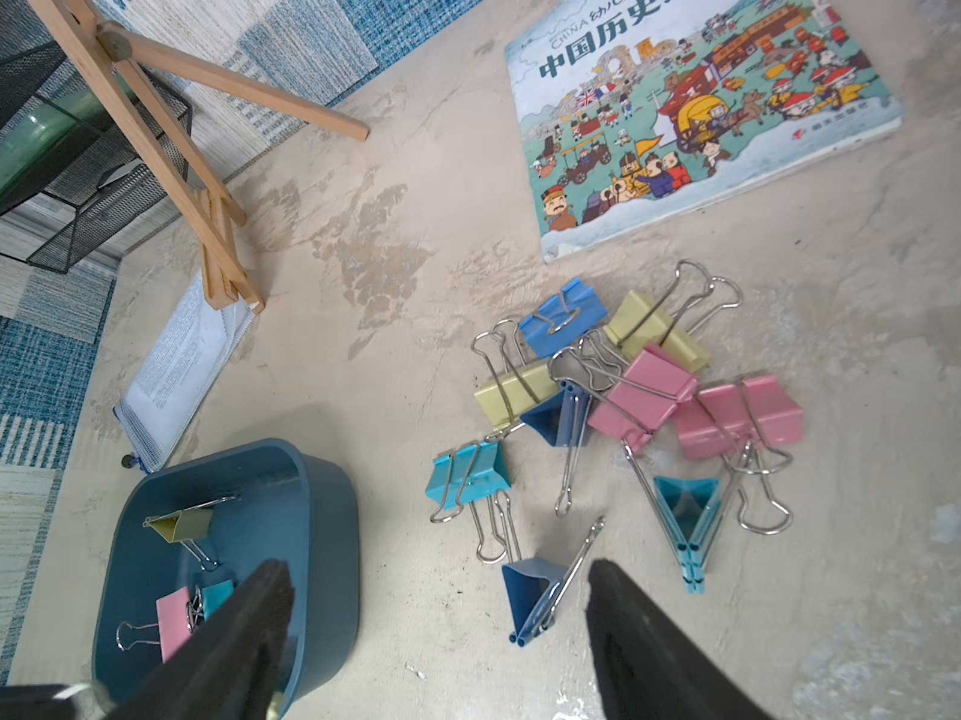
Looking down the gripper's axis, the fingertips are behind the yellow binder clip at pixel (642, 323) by 15.6 cm.
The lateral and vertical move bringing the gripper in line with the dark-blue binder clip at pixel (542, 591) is 5.3 cm right and 10.7 cm down.
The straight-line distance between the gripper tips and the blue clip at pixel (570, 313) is 17.5 cm.
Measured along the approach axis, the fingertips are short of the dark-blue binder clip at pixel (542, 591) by 7.5 cm.
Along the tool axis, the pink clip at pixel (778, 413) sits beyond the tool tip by 9.4 cm.
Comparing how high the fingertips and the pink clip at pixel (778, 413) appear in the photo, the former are lower.
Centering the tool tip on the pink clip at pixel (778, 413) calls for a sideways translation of 15.5 cm right.
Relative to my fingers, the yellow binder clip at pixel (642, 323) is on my right.
